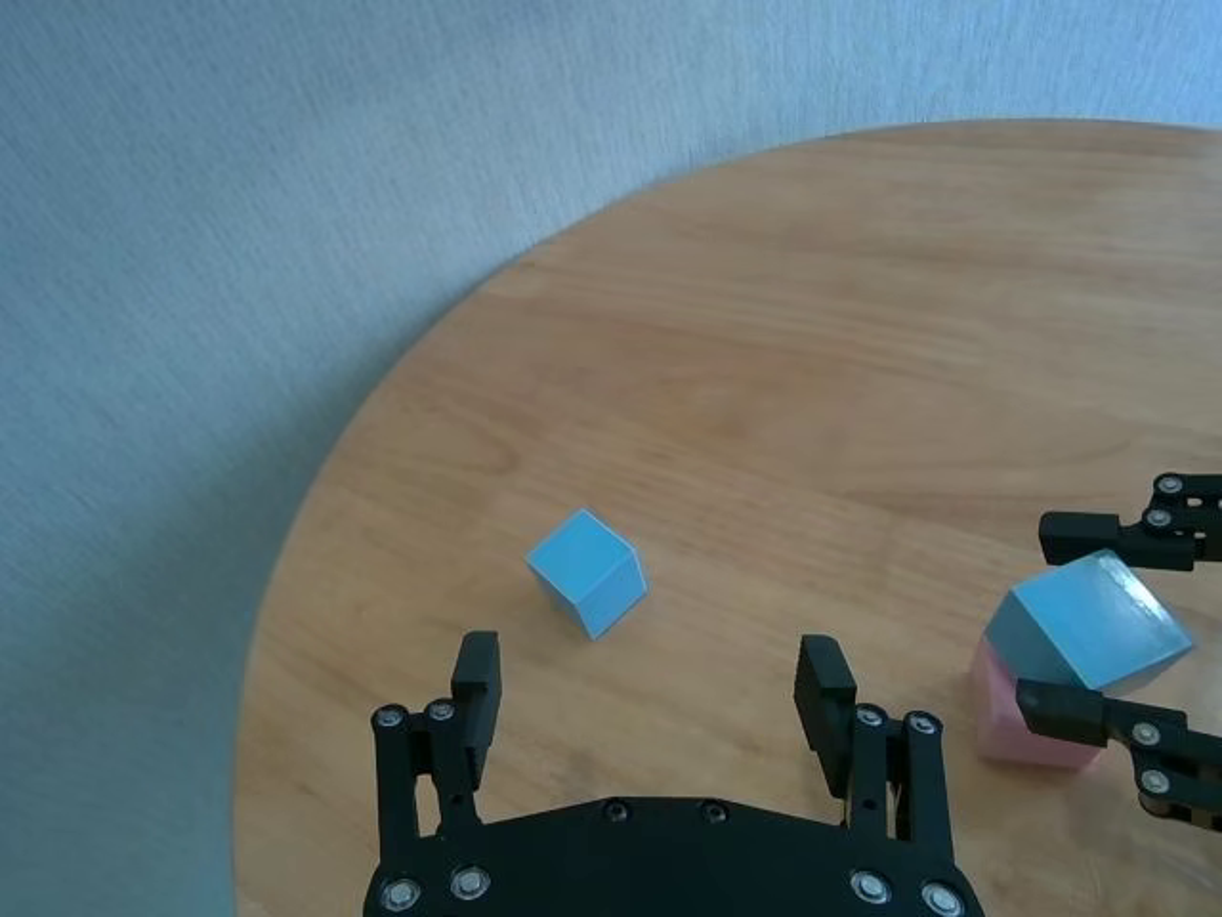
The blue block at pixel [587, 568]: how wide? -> roughly 3.5cm
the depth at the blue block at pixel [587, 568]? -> roughly 27.4cm
